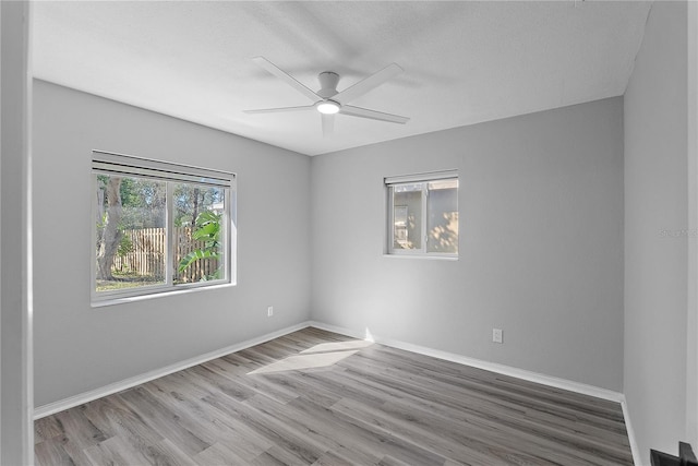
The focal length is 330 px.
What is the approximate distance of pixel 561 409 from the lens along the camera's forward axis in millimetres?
2479

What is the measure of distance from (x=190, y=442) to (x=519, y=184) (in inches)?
127

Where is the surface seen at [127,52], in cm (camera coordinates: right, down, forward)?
(-134, -109, 201)

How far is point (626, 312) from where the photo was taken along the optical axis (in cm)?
244

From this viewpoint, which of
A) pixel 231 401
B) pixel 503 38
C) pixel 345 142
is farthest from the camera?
pixel 345 142

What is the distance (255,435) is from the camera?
7.16 ft

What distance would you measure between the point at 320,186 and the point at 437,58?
265 centimetres

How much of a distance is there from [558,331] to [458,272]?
37.9 inches

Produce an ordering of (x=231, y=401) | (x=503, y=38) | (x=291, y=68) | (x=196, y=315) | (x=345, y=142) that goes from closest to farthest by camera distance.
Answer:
(x=503, y=38) → (x=291, y=68) → (x=231, y=401) → (x=196, y=315) → (x=345, y=142)

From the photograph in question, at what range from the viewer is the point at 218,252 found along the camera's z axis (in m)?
3.71

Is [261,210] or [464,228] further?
[261,210]

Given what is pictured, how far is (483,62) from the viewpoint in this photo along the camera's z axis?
83.4 inches

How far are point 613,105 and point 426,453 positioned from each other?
2.88m

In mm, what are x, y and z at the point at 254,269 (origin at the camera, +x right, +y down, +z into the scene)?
(-1097, 419, 3867)

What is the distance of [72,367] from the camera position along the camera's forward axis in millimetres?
2494

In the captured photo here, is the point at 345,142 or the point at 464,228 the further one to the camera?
the point at 345,142

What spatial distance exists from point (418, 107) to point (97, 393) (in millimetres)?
3477

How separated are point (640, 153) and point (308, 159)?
3534mm

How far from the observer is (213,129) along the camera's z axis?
135 inches

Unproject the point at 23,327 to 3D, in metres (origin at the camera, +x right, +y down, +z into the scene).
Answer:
(-0.34, 0.10, 0.34)

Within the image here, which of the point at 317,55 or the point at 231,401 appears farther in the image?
the point at 231,401

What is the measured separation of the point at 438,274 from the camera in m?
3.47

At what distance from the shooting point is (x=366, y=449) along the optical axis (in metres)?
2.07
